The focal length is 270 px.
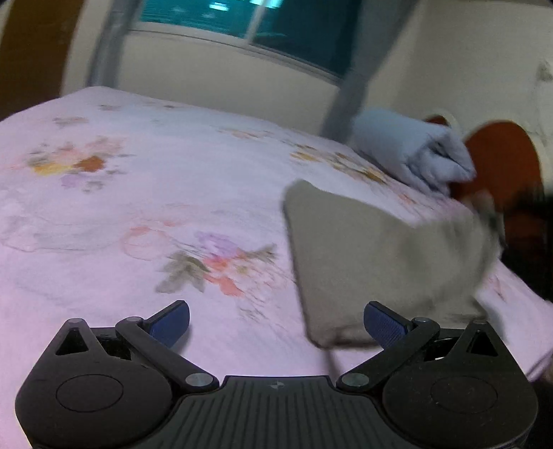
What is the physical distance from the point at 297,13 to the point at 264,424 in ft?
6.661

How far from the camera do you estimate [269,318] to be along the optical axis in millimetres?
179

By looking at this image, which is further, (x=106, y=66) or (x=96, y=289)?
(x=106, y=66)

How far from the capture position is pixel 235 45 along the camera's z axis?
1407 millimetres

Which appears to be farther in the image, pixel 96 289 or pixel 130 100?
pixel 130 100

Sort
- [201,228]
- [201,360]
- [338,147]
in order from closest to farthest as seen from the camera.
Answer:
[201,360] → [201,228] → [338,147]

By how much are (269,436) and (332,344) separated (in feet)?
0.455

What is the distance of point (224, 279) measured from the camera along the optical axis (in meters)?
0.199

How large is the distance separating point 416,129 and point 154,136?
968mm

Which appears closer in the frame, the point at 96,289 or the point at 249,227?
the point at 96,289

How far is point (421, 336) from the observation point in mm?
78

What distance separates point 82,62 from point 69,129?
1.328 metres

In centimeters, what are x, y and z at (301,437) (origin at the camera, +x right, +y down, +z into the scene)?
(0.5, 4.3, 4.1)

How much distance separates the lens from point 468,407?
0.038m

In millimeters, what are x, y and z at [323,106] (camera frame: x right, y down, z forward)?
(331, -846, 1751)

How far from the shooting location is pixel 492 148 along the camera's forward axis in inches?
37.90

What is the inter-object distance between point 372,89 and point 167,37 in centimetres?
147.8

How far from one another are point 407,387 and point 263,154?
0.600 meters

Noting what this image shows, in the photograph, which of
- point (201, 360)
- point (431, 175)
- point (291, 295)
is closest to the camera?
point (201, 360)

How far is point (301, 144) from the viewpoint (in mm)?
917

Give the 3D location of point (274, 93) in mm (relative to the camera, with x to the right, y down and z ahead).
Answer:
(-11, -872, 1622)

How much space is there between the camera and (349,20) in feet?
4.817

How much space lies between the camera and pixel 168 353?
7.0 centimetres
